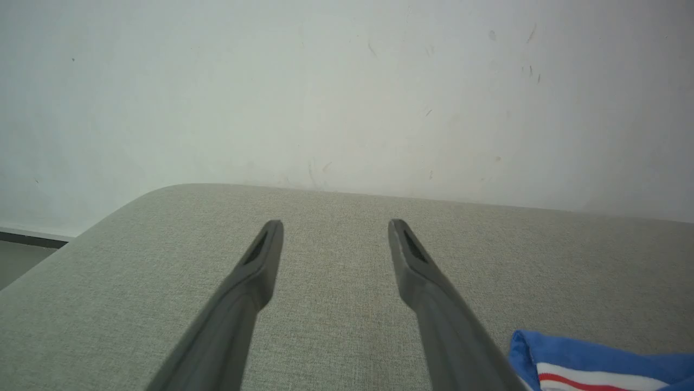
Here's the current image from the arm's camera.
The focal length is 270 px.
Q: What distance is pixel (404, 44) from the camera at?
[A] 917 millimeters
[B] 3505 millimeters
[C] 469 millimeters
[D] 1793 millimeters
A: [C] 469 millimeters
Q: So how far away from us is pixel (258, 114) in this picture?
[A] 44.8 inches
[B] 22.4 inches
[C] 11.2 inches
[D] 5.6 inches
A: [B] 22.4 inches
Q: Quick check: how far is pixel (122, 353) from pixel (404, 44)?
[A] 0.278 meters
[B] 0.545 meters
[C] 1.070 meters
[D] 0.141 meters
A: [B] 0.545 meters
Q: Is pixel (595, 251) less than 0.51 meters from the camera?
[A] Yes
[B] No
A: [A] Yes
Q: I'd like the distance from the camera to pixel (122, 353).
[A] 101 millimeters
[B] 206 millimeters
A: [B] 206 millimeters
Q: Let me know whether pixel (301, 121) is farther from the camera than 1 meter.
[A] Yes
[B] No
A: [B] No
